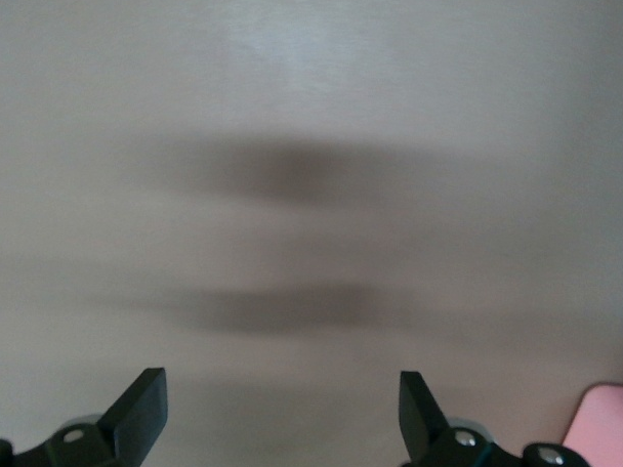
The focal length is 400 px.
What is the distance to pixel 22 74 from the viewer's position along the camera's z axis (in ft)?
0.668

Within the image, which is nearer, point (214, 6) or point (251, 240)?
point (214, 6)

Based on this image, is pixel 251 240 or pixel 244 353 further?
pixel 244 353

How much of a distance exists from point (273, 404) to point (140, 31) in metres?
0.236

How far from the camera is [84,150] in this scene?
215mm

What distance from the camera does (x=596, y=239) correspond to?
0.761 ft

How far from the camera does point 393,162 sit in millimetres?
218

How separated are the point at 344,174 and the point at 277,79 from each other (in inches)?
2.41

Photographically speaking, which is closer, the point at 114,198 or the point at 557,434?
the point at 114,198

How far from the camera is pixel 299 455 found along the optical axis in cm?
28.2

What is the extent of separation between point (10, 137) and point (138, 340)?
13.7 cm

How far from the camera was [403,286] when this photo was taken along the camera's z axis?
0.241 meters

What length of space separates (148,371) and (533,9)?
239 millimetres

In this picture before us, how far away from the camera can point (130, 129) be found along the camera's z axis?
0.212 m

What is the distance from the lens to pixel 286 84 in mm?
206

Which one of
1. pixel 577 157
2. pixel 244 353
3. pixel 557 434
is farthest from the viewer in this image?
pixel 557 434

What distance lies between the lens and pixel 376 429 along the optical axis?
27.5 cm

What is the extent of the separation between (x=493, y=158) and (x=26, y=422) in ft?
1.147

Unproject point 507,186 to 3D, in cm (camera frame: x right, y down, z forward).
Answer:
(11.1, -2.6, 22.2)

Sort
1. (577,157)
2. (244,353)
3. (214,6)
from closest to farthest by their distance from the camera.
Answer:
1. (214,6)
2. (577,157)
3. (244,353)

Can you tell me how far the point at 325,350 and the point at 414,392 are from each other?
0.430ft

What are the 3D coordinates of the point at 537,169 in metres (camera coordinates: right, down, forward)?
(0.126, -0.036, 0.219)

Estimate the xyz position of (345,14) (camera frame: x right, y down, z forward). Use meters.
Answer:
(0.017, -0.108, 0.196)
